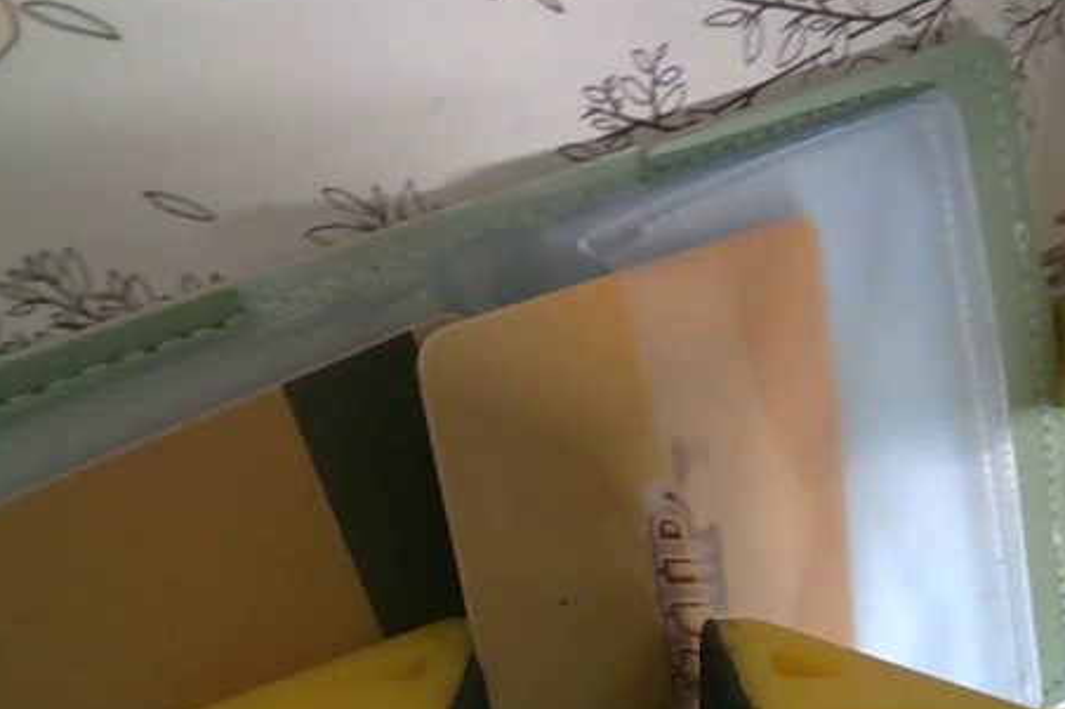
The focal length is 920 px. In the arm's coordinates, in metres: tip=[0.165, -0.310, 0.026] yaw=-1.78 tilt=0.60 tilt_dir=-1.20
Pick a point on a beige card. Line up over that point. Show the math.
Beige card: pixel (623, 392)
Where the gripper would land: (603, 660)
Gap right in the picture ≈ 0.003 m
Gap up in the picture ≈ 0.028 m
Picture right, in the arm's axes = (cos(yaw), sin(yaw)) = (cos(-1.78), sin(-1.78)) = (-0.208, -0.978)
Picture up, in the arm's axes = (-sin(yaw), cos(yaw)) = (0.978, -0.208)
Move = gap right × picture right + gap up × picture up = 0.003 × (-0.208, -0.978) + 0.028 × (0.978, -0.208) = (0.027, -0.009) m
Target = tip + move = (0.165, -0.310) + (0.027, -0.009) = (0.192, -0.319) m
Distance to move = √(0.027² + (-0.009)²) = 0.028 m
Already lined up (within 0.02 m)? 0.028 ≥ 0.02, so no
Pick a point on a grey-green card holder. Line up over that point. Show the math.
Grey-green card holder: pixel (1004, 229)
Where the gripper would land: (603, 660)
Gap right in the picture ≈ 0.075 m
Gap up in the picture ≈ 0.041 m
Picture right, in the arm's axes = (cos(yaw), sin(yaw)) = (cos(-1.78), sin(-1.78)) = (-0.208, -0.978)
Picture up, in the arm's axes = (-sin(yaw), cos(yaw)) = (0.978, -0.208)
Move = gap right × picture right + gap up × picture up = 0.075 × (-0.208, -0.978) + 0.041 × (0.978, -0.208) = (0.024, -0.082) m
Target = tip + move = (0.165, -0.310) + (0.024, -0.082) = (0.189, -0.392) m
Distance to move = √(0.024² + (-0.082)²) = 0.085 m
Already lined up (within 0.02 m)? 0.085 ≥ 0.02, so no
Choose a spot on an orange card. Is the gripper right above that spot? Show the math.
Orange card: pixel (83, 585)
Where the gripper would land: (603, 660)
Gap right in the picture ≈ -0.045 m
Gap up in the picture ≈ 0.016 m
Picture right, in the arm's axes = (cos(yaw), sin(yaw)) = (cos(-1.78), sin(-1.78)) = (-0.208, -0.978)
Picture up, in the arm's axes = (-sin(yaw), cos(yaw)) = (0.978, -0.208)
Move = gap right × picture right + gap up × picture up = -0.045 × (-0.208, -0.978) + 0.016 × (0.978, -0.208) = (0.025, 0.041) m
Target = tip + move = (0.165, -0.310) + (0.025, 0.041) = (0.190, -0.269) m
Distance to move = √(0.025² + 0.041²) = 0.048 m
Lined up (within 0.02 m)? 0.048 ≥ 0.02, so no
